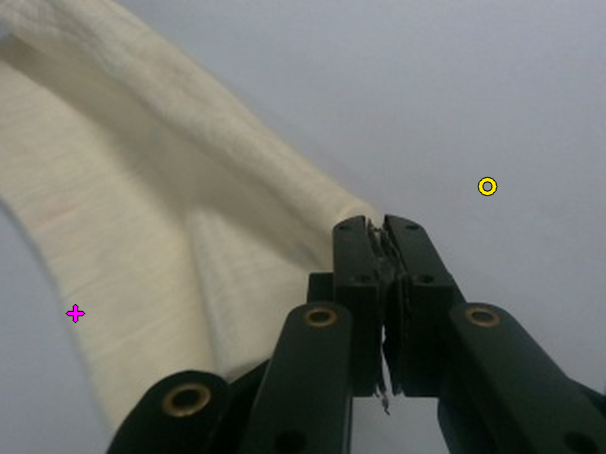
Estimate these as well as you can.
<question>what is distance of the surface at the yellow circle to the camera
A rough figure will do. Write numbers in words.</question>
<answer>Twenty centimetres</answer>
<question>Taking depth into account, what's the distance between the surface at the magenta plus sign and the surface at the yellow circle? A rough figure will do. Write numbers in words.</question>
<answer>Nineteen centimetres</answer>
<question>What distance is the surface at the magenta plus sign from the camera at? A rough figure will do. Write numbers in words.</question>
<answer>Eighteen centimetres</answer>
